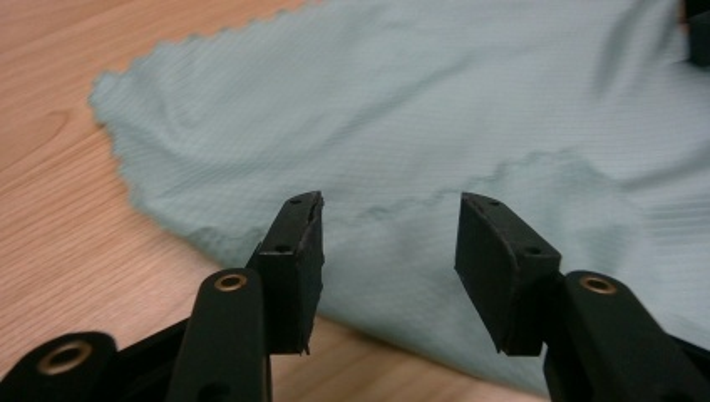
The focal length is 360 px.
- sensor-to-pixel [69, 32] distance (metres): 0.17
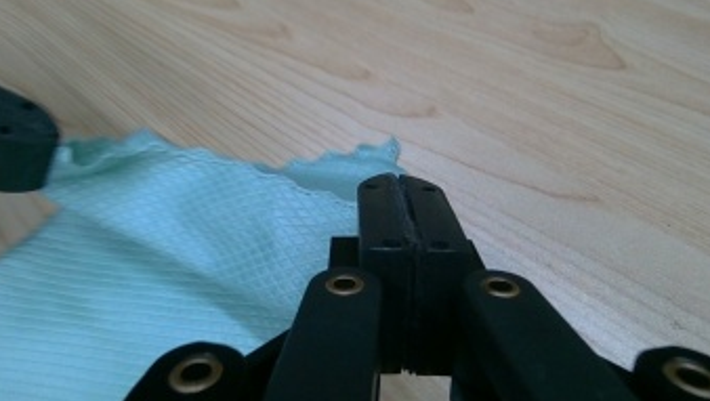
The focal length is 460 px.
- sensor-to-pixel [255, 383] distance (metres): 0.06
